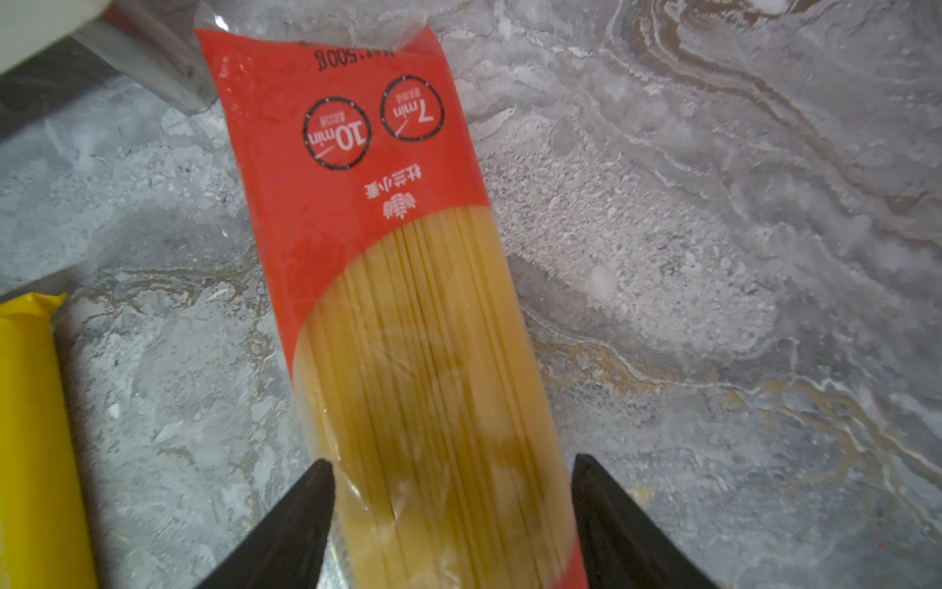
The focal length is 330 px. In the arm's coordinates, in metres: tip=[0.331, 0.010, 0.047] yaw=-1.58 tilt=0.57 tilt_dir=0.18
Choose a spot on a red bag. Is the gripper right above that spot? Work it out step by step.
Red bag: pixel (356, 177)
Where the gripper would land: (448, 461)
Error right in the picture ≈ -0.029 m
Error up in the picture ≈ 0.086 m
Picture right, in the arm's axes = (cos(yaw), sin(yaw)) = (cos(-1.58), sin(-1.58)) = (-0.009, -1.000)
Picture up, in the arm's axes = (-sin(yaw), cos(yaw)) = (1.000, -0.009)
Move = error right · picture right + error up · picture up = -0.029 · (-0.009, -1.000) + 0.086 · (1.000, -0.009) = (0.086, 0.028) m
New position = tip + move = (0.331, 0.010) + (0.086, 0.028) = (0.417, 0.038) m
Distance to move = √(0.086² + 0.028²) = 0.090 m
Lined up (within 0.02 m)? 0.090 ≥ 0.02, so no
